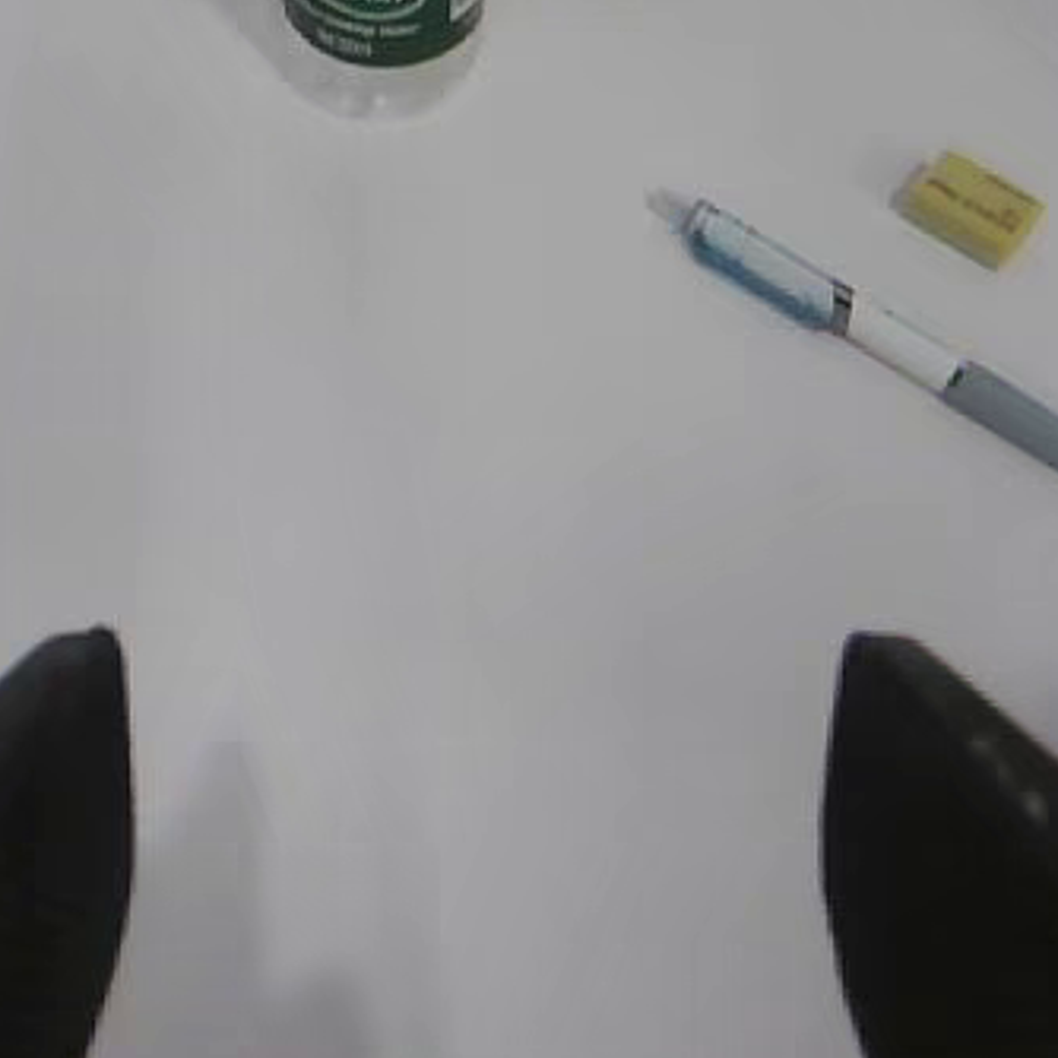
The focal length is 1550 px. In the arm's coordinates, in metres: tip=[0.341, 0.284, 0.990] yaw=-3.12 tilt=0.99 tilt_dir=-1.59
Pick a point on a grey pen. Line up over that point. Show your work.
Grey pen: at (825, 305)
Going straight down, the gripper lands: below the picture
Offset right in the picture ≈ 0.110 m
Offset up in the picture ≈ 0.205 m
Picture right, in the arm's axes = (cos(yaw), sin(yaw)) = (cos(-3.12), sin(-3.12)) = (-1.000, -0.022)
Picture up, in the arm's axes = (-sin(yaw), cos(yaw)) = (0.022, -1.000)
Move = offset right × picture right + offset up × picture up = 0.110 × (-1.000, -0.022) + 0.205 × (0.022, -1.000) = (-0.105, -0.207) m
Goal = tip + move = (0.341, 0.284) + (-0.105, -0.207) = (0.236, 0.077) m
Distance to move = √((-0.105)² + (-0.207)²) = 0.232 m
Lined up before the move (within 0.02 m)? 0.232 ≥ 0.02, so no
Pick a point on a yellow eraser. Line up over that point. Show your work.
Yellow eraser: at (964, 204)
Going straight down, the gripper lands: below the picture
Offset right in the picture ≈ 0.152 m
Offset up in the picture ≈ 0.237 m
Picture right, in the arm's axes = (cos(yaw), sin(yaw)) = (cos(-3.12), sin(-3.12)) = (-1.000, -0.022)
Picture up, in the arm's axes = (-sin(yaw), cos(yaw)) = (0.022, -1.000)
Move = offset right × picture right + offset up × picture up = 0.152 × (-1.000, -0.022) + 0.237 × (0.022, -1.000) = (-0.147, -0.240) m
Goal = tip + move = (0.341, 0.284) + (-0.147, -0.240) = (0.194, 0.044) m
Distance to move = √((-0.147)² + (-0.240)²) = 0.281 m
Lined up before the move (within 0.02 m)? 0.281 ≥ 0.02, so no
